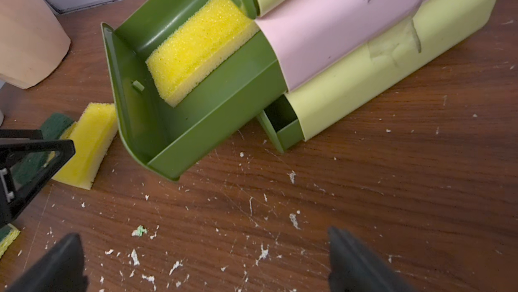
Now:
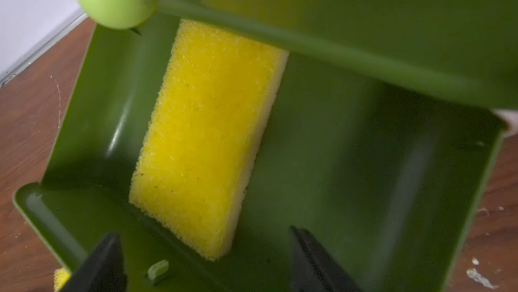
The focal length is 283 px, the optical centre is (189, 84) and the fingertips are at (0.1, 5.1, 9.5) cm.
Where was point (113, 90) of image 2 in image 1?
[171, 9]
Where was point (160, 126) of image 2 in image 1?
[179, 33]
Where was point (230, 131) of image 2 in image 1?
[205, 46]
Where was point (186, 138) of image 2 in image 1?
[186, 43]
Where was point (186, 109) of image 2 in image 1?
[194, 30]
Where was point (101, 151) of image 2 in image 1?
[146, 39]
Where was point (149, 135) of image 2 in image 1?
[172, 35]
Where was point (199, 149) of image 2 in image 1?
[188, 49]
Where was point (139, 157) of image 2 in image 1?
[162, 43]
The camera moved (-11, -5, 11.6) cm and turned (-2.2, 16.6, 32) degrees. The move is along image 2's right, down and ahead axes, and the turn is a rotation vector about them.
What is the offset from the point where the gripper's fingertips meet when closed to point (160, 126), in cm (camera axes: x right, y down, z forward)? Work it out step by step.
Same point in image 1: (179, 33)
Lens distortion: small
Without the rotation = (179, 33) rotated by (2.2, -16.6, -32) degrees = (66, 56)
Shift in x = 66 − 160 = -94 px
Pixels from centre = 66 − 189 = -123 px
Depth = (focal length × move right − pixels from centre × move ahead) / shift = (283 × (-11) − (-123) × 11.6) / (-94) = (-3113 − (-1426.8)) / (-94) = -1686.2 / (-94) = 17.9 cm
Right of the camera ≈ -1.8 cm
Down from the camera ≈ 2.5 cm
Offset = (right, down, depth) − fingertips = (-1.8, 2.5, 17.9) − (0.1, 5.1, 9.5) = (-1.9, -2.6, 8.4) cm
If I closed now, would that point be between the fingertips? no
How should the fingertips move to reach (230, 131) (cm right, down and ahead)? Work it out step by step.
Same point in image 1: (205, 46)
Lens distortion: small
Without the rotation = (205, 46) rotated by (2.2, -16.6, -32) degrees = (99, 54)
Shift in x = 99 − 230 = -131 px
Pixels from centre = 99 − 189 = -90 px
Depth = (focal length × move right − pixels from centre × move ahead) / shift = (283 × (-11) − (-90) × 11.6) / (-131) = (-3113 − (-1044)) / (-131) = -2069 / (-131) = 15.8 cm
Right of the camera ≈ 2.3 cm
Down from the camera ≈ 2.4 cm
Offset = (right, down, depth) − fingertips = (2.3, 2.4, 15.8) − (0.1, 5.1, 9.5) = (2.2, -2.7, 6.3) cm
If I closed now, would that point be between the fingertips? no
